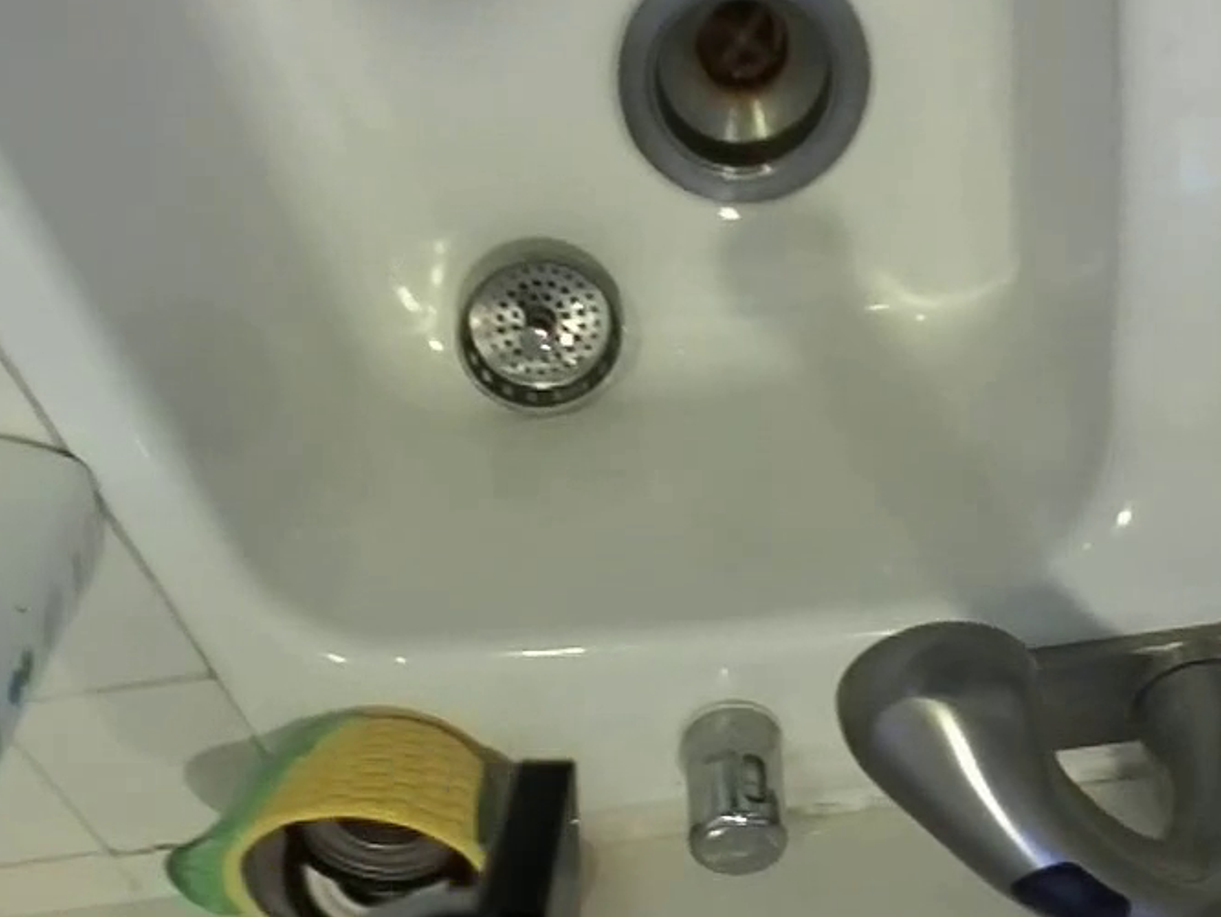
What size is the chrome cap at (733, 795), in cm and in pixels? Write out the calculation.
Physical span ≈ 7.5 cm
Edge pixels: (727, 701), (739, 875)
Apparent span = √((739 - 727)² + (875 - 701)²) = 174 px
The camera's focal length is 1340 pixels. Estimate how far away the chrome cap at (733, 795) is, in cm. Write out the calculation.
Depth = focal length · physical span / apparent span = 1340 · 7.5 / 174 = 57.8 cm
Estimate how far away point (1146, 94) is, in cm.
43.9
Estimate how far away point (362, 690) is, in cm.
58.1
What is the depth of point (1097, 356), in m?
0.53
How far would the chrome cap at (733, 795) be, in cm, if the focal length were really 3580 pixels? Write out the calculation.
Depth = focal length · physical span / apparent span = 3580 · 7.5 / 174 = 154.3 cm
